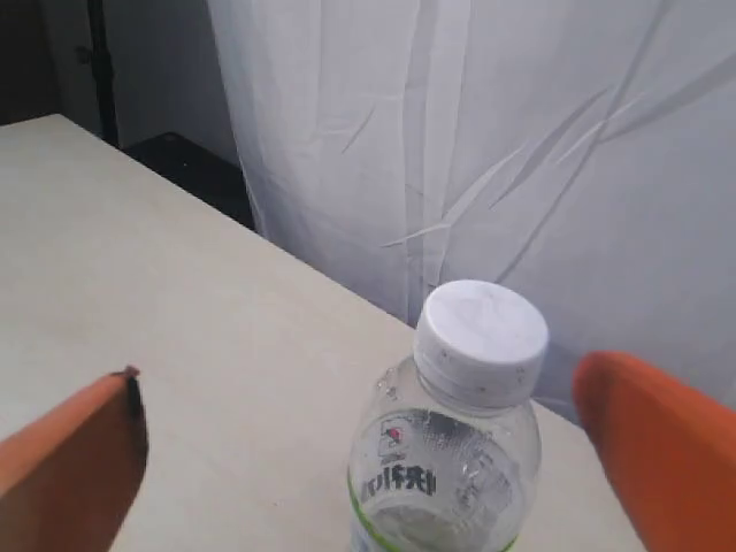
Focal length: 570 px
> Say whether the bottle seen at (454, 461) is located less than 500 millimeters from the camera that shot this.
Yes.
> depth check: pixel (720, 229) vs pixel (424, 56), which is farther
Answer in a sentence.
It's pixel (424, 56).
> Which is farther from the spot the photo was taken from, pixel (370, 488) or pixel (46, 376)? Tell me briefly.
Farther: pixel (46, 376)
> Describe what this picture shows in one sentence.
A clear bottle with a white cap stands on a pale tabletop between two orange gripper fingers, with a whitish-grey sheet hanging behind it.
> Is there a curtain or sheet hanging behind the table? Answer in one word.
Yes
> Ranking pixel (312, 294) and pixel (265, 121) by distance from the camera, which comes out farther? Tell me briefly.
pixel (265, 121)
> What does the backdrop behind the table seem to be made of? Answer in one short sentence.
It seems to be made of wrinkled fabric.
